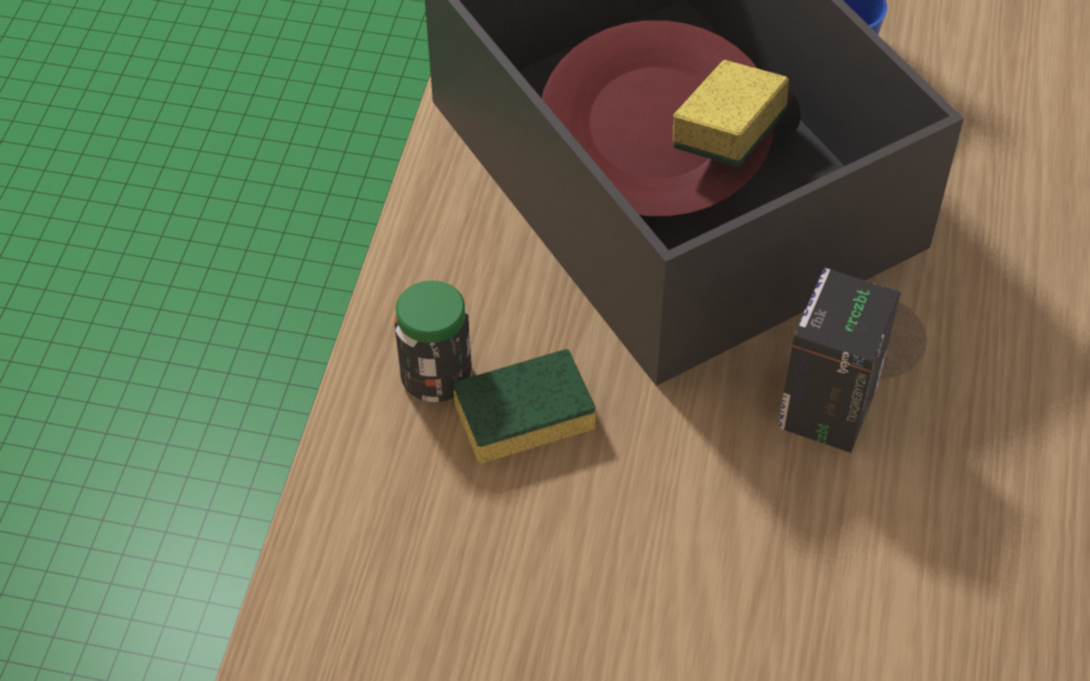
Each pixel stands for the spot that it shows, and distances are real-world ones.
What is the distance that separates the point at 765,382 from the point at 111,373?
1349 mm

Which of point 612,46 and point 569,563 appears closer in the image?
point 569,563

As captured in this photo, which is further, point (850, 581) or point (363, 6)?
point (363, 6)

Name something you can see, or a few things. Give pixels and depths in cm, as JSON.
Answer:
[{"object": "box", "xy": [837, 359], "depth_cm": 142.8}, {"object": "plate", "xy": [638, 108], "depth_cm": 166.1}]

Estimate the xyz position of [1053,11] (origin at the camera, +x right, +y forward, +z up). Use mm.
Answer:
(519, 1839, 336)

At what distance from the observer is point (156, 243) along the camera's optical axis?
2.777 m

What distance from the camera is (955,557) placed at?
145.6 cm

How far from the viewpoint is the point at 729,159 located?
1.574 meters

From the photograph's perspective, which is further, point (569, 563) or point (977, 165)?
point (977, 165)

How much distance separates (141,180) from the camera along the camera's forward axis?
2854 mm

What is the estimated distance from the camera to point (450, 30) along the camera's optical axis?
5.354ft

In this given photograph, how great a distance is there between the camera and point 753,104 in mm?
1583

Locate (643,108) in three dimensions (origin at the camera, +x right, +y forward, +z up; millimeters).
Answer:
(91, 1661, 214)

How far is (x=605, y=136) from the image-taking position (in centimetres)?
164.7

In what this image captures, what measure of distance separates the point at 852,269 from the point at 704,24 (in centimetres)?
36.0

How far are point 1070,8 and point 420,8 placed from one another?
1475 millimetres

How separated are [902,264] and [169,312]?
137.8 centimetres

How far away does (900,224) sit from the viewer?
1.588m
